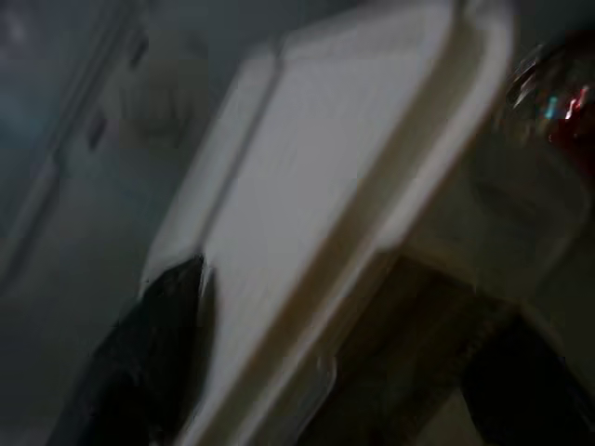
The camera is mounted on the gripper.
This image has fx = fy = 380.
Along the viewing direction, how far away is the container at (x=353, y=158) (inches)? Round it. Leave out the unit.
3
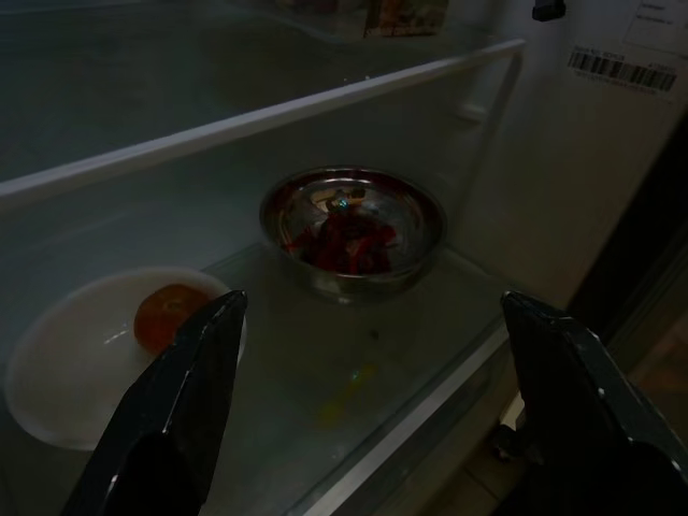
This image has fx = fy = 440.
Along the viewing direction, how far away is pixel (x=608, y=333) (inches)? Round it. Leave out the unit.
17
